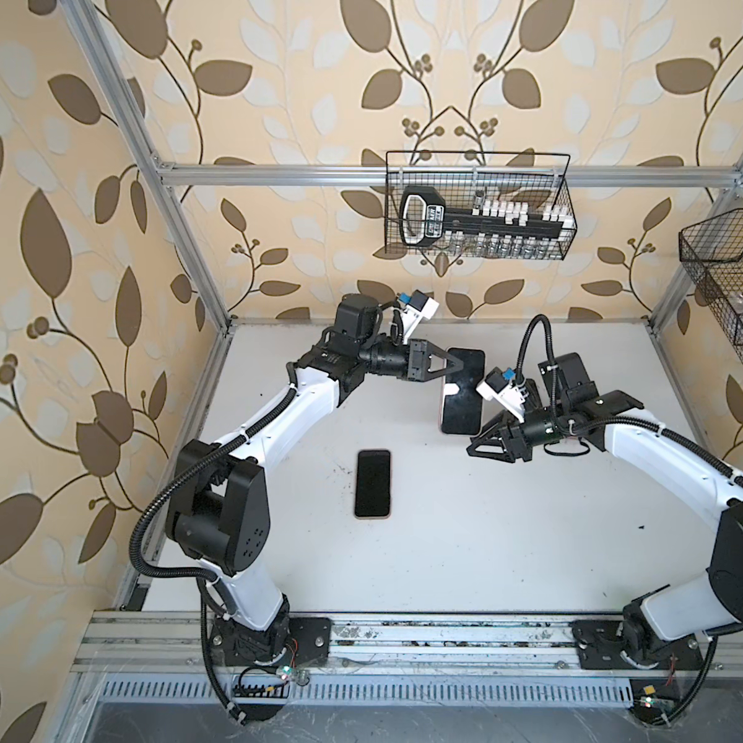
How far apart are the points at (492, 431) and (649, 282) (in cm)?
71.9
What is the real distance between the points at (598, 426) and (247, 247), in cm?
88.0
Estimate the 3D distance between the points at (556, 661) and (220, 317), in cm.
108.9
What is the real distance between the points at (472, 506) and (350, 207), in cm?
69.0
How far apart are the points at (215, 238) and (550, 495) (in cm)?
94.3
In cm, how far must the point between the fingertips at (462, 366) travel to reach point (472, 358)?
2.2
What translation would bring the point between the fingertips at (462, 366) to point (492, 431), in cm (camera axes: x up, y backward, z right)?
-10.5, 3.0, 4.4
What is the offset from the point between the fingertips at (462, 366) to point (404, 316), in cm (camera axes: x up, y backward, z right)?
8.2, 1.4, -9.6
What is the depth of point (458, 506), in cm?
90.8
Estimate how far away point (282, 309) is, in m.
1.235
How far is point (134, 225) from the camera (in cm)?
90.9
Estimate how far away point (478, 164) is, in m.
0.930
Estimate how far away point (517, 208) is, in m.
0.825
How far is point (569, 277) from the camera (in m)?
1.146
